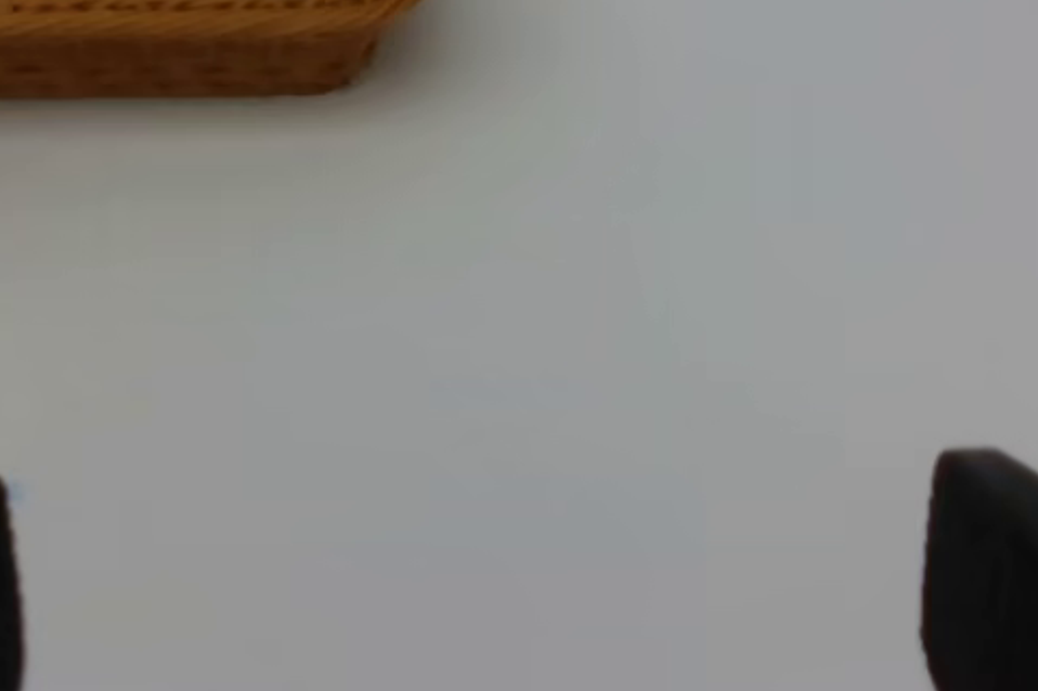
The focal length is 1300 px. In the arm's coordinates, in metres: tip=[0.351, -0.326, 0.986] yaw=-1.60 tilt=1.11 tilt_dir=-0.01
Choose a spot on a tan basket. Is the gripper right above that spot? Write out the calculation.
Tan basket: pixel (61, 46)
Going straight down, the gripper lands: below the image
Error right in the image ≈ -0.151 m
Error up in the image ≈ 0.322 m
Image right, in the arm's axes = (cos(yaw), sin(yaw)) = (cos(-1.60), sin(-1.60)) = (-0.029, -1.000)
Image up, in the arm's axes = (-sin(yaw), cos(yaw)) = (1.000, -0.029)
Move = error right × image right + error up × image up = -0.151 × (-0.029, -1.000) + 0.322 × (1.000, -0.029) = (0.326, 0.142) m
Goal = tip + move = (0.351, -0.326) + (0.326, 0.142) = (0.677, -0.184) m
Length of the move = √(0.326² + 0.142²) = 0.356 m
Lined up (within 0.02 m)? 0.356 ≥ 0.02, so no
